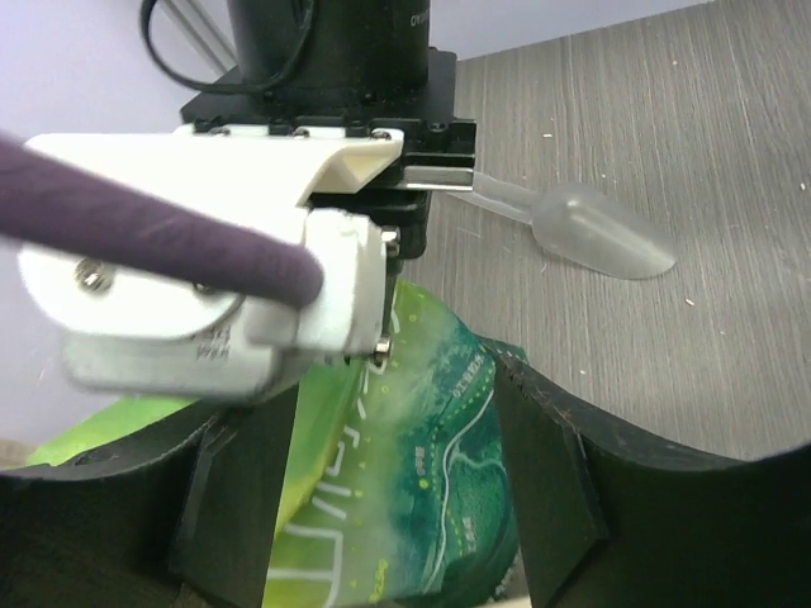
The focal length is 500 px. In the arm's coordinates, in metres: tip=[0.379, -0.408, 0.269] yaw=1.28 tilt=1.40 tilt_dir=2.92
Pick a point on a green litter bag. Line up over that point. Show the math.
Green litter bag: pixel (395, 512)
Spot straight below the gripper: (395, 367)
Gap right in the image ≈ -0.049 m
Gap up in the image ≈ -0.026 m
Image right, in the arm's axes = (cos(yaw), sin(yaw)) = (cos(1.28), sin(1.28)) = (0.287, 0.958)
Image up, in the arm's axes = (-sin(yaw), cos(yaw)) = (-0.958, 0.287)
Move = gap right * image right + gap up * image up = -0.049 * (0.287, 0.958) + (-0.026) * (-0.958, 0.287) = (0.011, -0.054) m
New position = tip + move = (0.379, -0.408) + (0.011, -0.054) = (0.390, -0.462) m
Distance to move = sqrt(0.011^2 + (-0.054)^2) = 0.055 m
Lined up before moving (within 0.02 m)? 0.055 >= 0.02, so no
